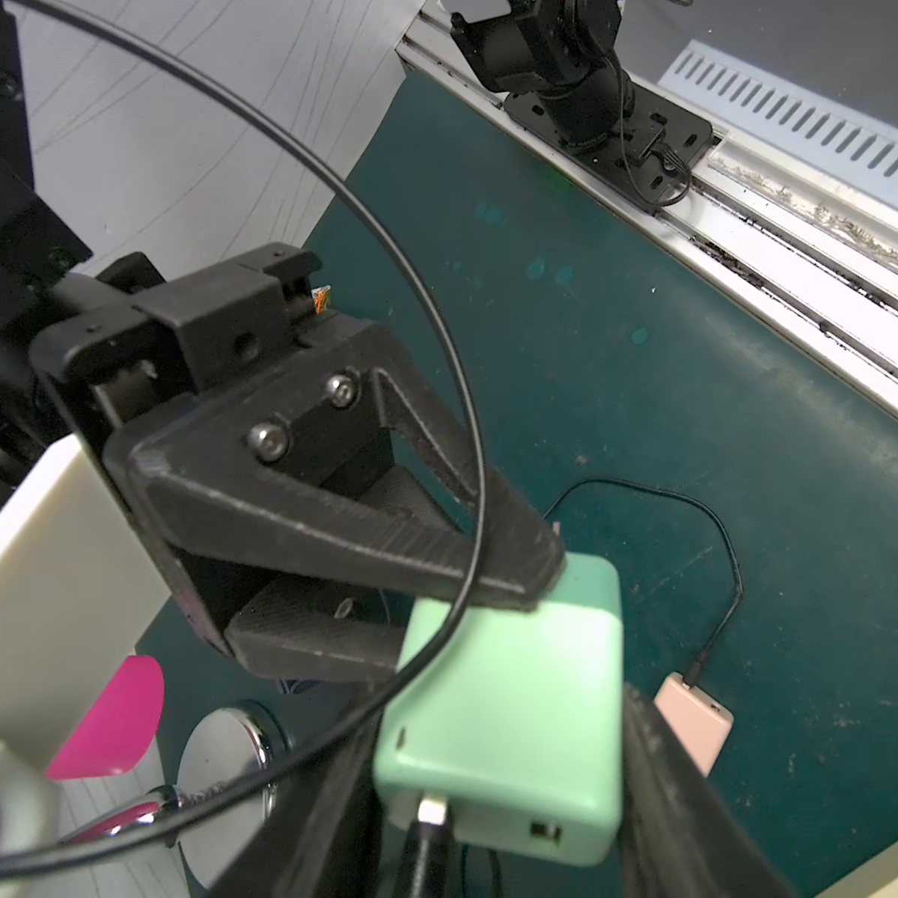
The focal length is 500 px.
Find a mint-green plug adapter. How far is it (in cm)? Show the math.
Position in the image: (502, 734)
Opposite edges: (387, 707), (621, 709)
Size in pixels = sqrt((621 - 387)**2 + (709 - 707)**2) = 234 px
Real size ~ 3.7 cm
Depth = focal length * real size / size in pixels = 500 * 3.7 / 234 = 7.9 cm
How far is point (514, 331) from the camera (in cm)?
42.7
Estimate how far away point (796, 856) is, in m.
0.272
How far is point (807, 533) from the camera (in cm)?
29.8
